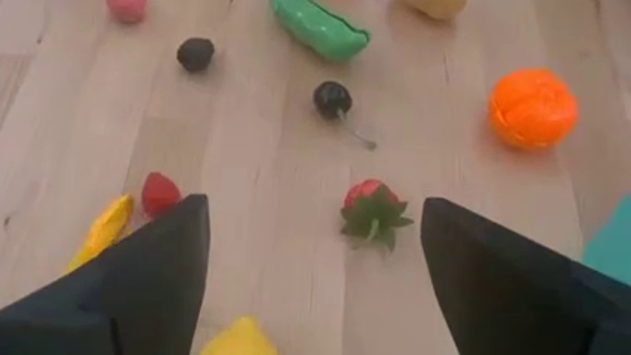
The distance from the camera to point (129, 285) is 6 centimeters.
The distance from the camera to point (487, 145) is 34 centimeters.
The distance from the camera to point (550, 309) is 7 centimeters.
The distance from the camera to point (523, 104) is 31 centimeters.
The distance from the camera to point (128, 294) is 6 centimeters.
The distance from the camera to point (30, 218) is 28 centimeters.
The camera sees point (254, 235) at a depth of 29 centimeters.
